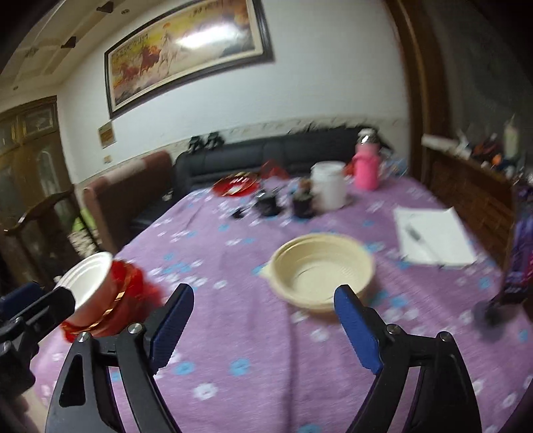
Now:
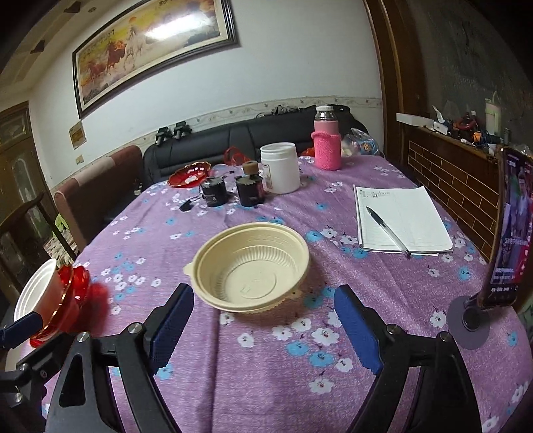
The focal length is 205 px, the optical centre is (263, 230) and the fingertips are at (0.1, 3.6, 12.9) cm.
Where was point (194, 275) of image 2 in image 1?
[274, 278]
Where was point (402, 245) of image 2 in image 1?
[436, 258]
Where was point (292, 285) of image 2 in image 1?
[360, 288]
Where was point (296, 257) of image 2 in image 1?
[360, 265]
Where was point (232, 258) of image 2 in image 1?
[299, 264]
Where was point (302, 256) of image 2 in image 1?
[366, 264]
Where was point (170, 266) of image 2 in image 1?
[232, 270]
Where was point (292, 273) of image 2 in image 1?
[358, 279]
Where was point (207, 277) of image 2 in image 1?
[282, 280]
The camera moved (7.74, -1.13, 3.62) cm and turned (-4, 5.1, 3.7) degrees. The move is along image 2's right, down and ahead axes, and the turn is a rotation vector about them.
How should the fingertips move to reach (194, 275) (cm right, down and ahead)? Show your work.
Same point in image 1: (274, 278)
Lens distortion: too large to triangulate
Depth: about 23.2 cm
Right of the camera: about -8.2 cm
Down from the camera: about 5.5 cm
Offset = (right, down, depth) - fingertips = (-8.2, 5.5, 23.2) - (0.1, 3.6, 12.9) = (-8.3, 1.9, 10.3) cm
Between the fingers? no
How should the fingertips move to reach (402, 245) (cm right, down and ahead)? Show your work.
Same point in image 1: (436, 258)
Lens distortion: too large to triangulate
Depth: about 26.1 cm
Right of the camera: about 21.3 cm
Down from the camera: about 2.3 cm
Offset = (right, down, depth) - fingertips = (21.3, 2.3, 26.1) - (0.1, 3.6, 12.9) = (21.2, -1.3, 13.2) cm
Between the fingers? no
